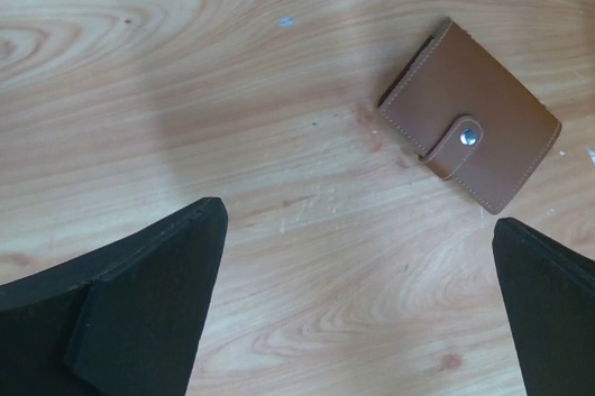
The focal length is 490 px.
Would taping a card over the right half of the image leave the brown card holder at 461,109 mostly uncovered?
No
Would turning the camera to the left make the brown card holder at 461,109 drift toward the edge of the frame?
Yes
